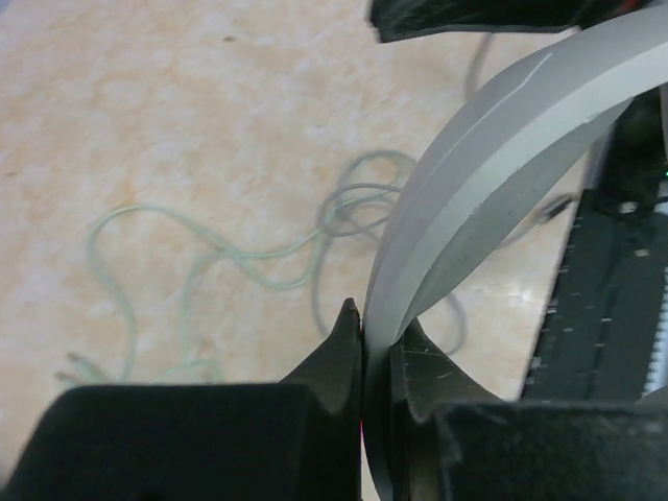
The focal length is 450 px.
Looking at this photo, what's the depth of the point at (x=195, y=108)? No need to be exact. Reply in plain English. The z-distance from the camera to the point at (x=195, y=108) is 53 cm.
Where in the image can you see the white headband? (x=517, y=137)
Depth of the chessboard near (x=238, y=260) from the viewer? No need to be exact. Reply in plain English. The camera can't see the chessboard from here.
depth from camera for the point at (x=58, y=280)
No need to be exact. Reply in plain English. The estimated depth of the point at (x=58, y=280) from the camera is 48 cm.
